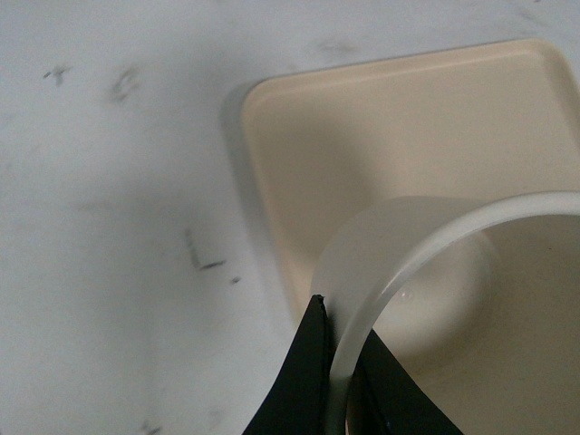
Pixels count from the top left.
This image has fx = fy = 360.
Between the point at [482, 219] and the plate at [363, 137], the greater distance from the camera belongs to the plate at [363, 137].
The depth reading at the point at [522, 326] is 14.1 centimeters.
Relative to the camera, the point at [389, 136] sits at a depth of 28.8 centimeters.
